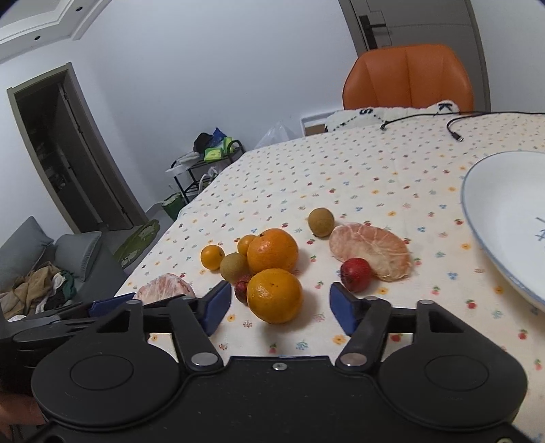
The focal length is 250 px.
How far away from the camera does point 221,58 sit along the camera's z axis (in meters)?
1.49

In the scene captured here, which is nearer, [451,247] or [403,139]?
[451,247]

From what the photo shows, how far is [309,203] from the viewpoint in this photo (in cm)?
29.4

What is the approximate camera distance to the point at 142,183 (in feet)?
8.08

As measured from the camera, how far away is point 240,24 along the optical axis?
130.1 centimetres

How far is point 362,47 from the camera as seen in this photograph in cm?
121.8

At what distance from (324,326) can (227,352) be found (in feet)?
0.24

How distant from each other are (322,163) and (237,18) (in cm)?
161.5

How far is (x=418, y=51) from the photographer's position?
625 mm

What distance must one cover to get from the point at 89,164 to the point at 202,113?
5.094 feet

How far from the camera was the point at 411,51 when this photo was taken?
64.5 cm

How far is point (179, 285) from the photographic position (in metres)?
0.19

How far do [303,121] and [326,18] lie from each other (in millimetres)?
744

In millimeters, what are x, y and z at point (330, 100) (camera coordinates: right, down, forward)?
(330, -826, 1512)

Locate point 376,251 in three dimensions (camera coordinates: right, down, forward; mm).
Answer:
(71, 19, 179)

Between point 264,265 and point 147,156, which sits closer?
point 264,265

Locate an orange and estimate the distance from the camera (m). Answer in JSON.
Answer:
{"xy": [274, 295], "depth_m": 0.161}

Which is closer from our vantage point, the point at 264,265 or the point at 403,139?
the point at 264,265
